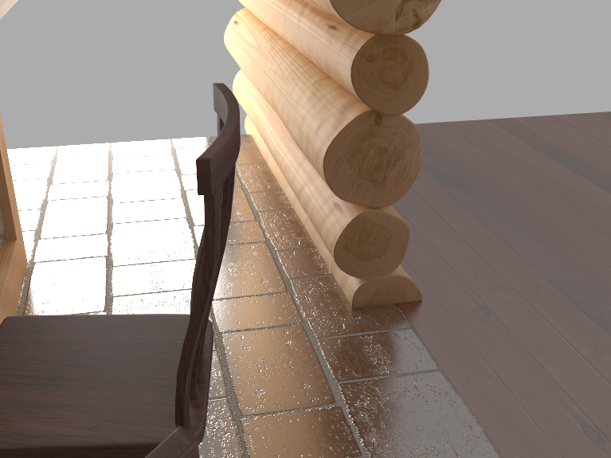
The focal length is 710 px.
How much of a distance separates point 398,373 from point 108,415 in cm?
170

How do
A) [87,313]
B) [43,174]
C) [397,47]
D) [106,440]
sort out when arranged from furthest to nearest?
[43,174]
[87,313]
[397,47]
[106,440]

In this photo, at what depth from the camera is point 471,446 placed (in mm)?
2319

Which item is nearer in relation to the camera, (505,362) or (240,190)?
(505,362)

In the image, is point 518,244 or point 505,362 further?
point 518,244

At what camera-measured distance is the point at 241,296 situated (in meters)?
3.18

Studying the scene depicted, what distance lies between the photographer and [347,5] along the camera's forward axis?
247 cm

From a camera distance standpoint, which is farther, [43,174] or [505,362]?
[43,174]

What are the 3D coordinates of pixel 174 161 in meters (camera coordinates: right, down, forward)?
(-0.90, -0.46, 4.83)

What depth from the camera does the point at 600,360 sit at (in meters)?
2.78

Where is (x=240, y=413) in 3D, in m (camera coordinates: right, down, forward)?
(-0.23, 0.65, 2.44)

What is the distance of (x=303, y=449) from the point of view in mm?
2284

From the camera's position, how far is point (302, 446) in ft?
7.54

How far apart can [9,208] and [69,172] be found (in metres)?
1.51

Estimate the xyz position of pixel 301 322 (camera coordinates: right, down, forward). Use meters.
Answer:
(-0.02, 0.40, 2.99)

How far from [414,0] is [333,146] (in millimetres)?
602

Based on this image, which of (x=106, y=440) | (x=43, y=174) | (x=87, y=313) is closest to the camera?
(x=106, y=440)

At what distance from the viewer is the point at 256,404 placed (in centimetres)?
249

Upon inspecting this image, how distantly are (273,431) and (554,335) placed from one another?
4.23ft

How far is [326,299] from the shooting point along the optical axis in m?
3.17

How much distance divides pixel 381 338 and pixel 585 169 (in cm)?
258

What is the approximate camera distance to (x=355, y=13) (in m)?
2.49

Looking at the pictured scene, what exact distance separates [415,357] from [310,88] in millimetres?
1294
